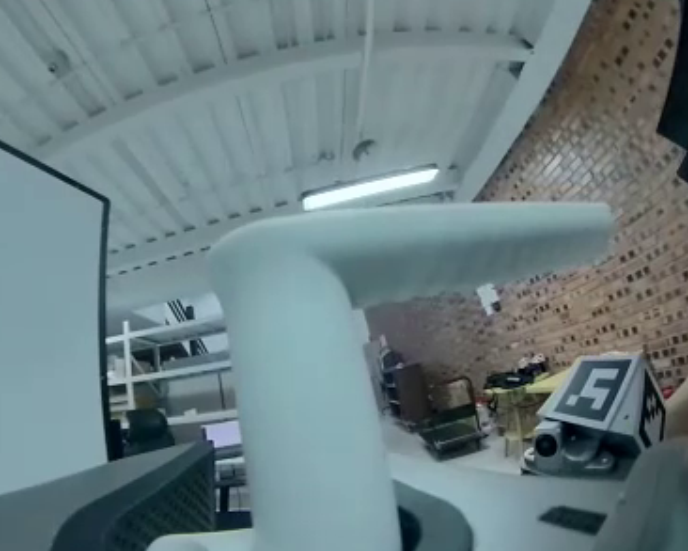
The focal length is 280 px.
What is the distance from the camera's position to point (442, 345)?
4301 millimetres

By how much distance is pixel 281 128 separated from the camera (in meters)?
2.00

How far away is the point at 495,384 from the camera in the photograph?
2444mm

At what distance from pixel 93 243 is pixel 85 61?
4.628ft

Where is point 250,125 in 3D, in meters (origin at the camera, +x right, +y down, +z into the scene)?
(-0.616, -1.107, 1.862)

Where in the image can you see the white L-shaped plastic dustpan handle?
(303,386)

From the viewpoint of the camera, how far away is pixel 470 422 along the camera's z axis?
9.767 feet

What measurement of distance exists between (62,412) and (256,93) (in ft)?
6.52

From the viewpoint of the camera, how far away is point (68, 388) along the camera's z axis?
0.34m

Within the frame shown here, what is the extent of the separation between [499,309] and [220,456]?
115.52 inches

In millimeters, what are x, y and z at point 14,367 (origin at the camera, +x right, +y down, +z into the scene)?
(-522, 151, 245)

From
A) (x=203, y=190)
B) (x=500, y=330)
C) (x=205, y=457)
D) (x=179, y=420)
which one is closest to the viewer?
(x=205, y=457)

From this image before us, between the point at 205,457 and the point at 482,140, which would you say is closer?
the point at 205,457

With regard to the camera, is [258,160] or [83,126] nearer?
[83,126]

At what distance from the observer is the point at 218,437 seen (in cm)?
178.2

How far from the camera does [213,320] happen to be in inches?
92.23

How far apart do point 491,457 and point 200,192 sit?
3.76m

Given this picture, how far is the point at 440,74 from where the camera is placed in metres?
1.98
